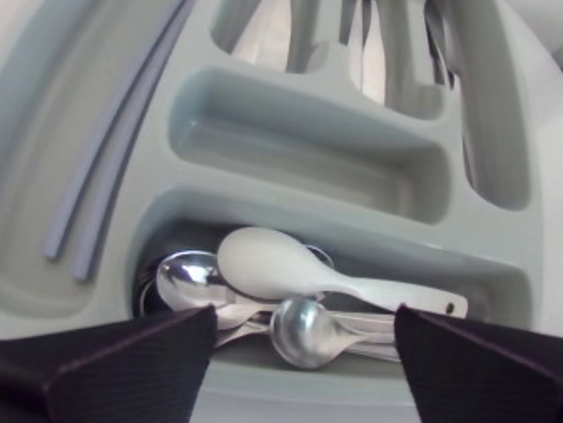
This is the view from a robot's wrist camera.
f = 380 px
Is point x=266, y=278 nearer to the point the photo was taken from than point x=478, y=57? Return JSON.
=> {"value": true}
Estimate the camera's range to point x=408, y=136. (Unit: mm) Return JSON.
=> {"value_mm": 163}
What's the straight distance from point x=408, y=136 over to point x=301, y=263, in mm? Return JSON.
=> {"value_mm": 76}
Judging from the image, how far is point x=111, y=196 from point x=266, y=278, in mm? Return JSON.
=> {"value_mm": 77}
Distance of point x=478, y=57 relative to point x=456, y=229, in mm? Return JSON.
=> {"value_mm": 158}
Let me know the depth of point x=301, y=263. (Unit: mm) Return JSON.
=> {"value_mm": 143}
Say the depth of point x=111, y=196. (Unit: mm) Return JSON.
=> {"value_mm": 153}
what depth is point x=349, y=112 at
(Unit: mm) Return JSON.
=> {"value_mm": 156}
